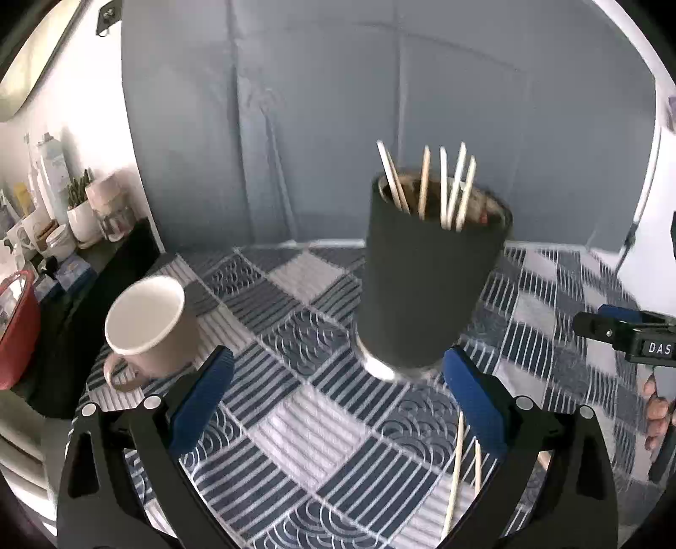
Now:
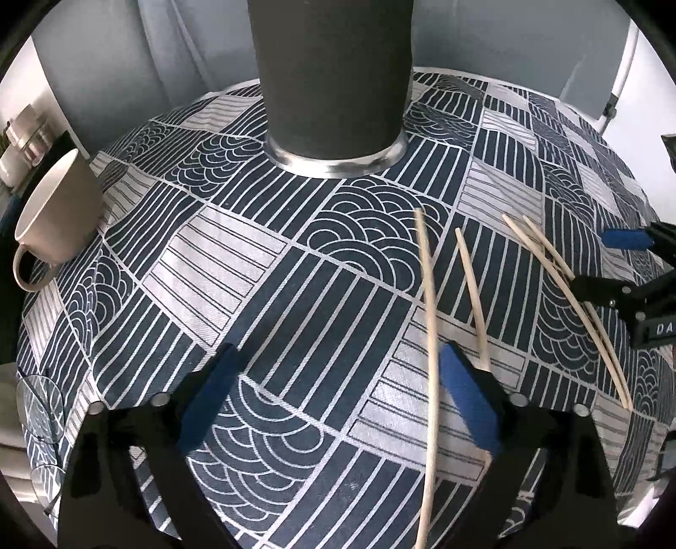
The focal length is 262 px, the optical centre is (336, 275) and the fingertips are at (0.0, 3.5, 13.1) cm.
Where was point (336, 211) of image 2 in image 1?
[402, 413]
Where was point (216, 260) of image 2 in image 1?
[317, 434]
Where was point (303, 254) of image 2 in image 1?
[378, 440]
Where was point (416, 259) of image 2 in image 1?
[447, 450]
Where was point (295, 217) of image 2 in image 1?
[375, 412]
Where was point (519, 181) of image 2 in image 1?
[530, 375]
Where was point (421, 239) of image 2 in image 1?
[458, 438]
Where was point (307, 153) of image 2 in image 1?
[384, 357]
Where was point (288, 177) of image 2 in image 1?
[369, 375]
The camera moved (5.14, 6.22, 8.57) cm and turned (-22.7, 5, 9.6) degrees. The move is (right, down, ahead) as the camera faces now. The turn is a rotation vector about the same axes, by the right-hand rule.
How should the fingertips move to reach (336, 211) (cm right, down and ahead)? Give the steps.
Match in image 1: (402, 413)
Lens distortion: too large to triangulate
Depth by eye ≈ 15.6 cm
Right of the camera = (x - centre x) · depth / focal length = (336 - 336) · 15.6 / 262 = 0.0 cm
Down from the camera = (y - centre y) · depth / focal length = (211 - 275) · 15.6 / 262 = -3.8 cm
Offset = (right, down, depth) - fingertips = (0.0, -3.8, 15.6) - (0.0, 3.5, 13.1) = (0.0, -7.3, 2.5) cm
Between the fingers? no
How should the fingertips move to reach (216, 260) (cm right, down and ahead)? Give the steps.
Match in image 1: (317, 434)
Lens distortion: too large to triangulate
Depth by eye ≈ 14.2 cm
Right of the camera ≈ -7.1 cm
Down from the camera ≈ -0.9 cm
Offset = (right, down, depth) - fingertips = (-7.1, -0.9, 14.2) - (0.0, 3.5, 13.1) = (-7.1, -4.4, 1.1) cm
Between the fingers? no
